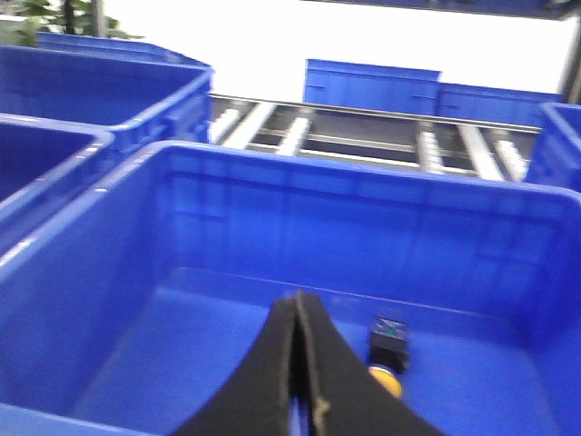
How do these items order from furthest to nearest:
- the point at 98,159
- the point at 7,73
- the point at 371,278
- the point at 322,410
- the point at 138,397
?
the point at 7,73 → the point at 371,278 → the point at 98,159 → the point at 138,397 → the point at 322,410

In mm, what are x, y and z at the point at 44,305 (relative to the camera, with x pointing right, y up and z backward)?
(-169, -66, -305)

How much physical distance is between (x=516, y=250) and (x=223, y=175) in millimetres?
298

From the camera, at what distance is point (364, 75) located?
113.1 centimetres

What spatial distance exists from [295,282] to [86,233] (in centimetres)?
23.4

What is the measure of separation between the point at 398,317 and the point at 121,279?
0.913 feet

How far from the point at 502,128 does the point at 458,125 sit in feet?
0.329

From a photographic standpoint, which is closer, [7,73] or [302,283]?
[302,283]

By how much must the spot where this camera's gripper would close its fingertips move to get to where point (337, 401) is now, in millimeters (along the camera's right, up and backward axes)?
(6, 2, 48)

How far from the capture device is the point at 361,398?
0.231 ft

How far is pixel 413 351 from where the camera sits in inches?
17.05

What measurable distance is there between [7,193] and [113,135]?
0.533 feet

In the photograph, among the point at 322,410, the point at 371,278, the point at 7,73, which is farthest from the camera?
the point at 7,73

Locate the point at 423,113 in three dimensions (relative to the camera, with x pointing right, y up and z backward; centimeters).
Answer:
(32.9, 24.3, -113.3)

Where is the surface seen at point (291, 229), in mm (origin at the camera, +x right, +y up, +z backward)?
(-2, -22, -467)

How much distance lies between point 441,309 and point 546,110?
0.333 meters

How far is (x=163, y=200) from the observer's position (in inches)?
18.15

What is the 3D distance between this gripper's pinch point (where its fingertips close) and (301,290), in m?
0.382

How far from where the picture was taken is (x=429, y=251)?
1.479 feet

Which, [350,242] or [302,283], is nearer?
[350,242]

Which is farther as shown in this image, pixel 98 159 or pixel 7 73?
pixel 7 73

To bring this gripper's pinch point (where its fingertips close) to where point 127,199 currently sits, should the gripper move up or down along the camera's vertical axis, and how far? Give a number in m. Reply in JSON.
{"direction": "up", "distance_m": 0.040}

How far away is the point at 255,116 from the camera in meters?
1.077

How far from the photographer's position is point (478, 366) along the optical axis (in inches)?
16.61

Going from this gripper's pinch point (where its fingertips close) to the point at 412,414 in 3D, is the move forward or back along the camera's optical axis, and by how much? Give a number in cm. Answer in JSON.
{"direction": "back", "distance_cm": 5.1}

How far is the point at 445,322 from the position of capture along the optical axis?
46.5 centimetres

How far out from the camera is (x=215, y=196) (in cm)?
46.6
